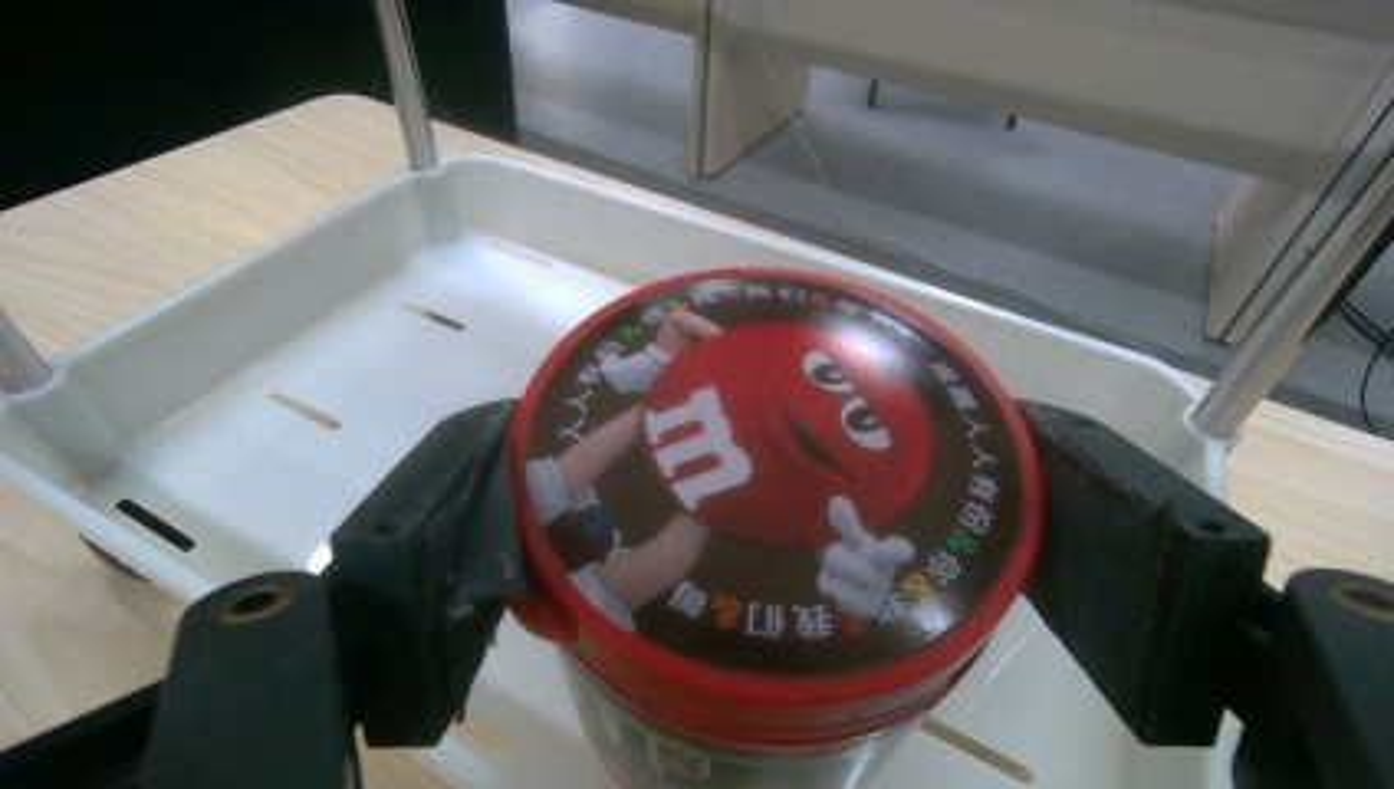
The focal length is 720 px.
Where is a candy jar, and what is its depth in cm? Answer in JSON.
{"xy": [774, 478], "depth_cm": 8.1}
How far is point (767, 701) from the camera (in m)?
0.067
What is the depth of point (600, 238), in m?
0.310
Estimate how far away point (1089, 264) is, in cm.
159.6
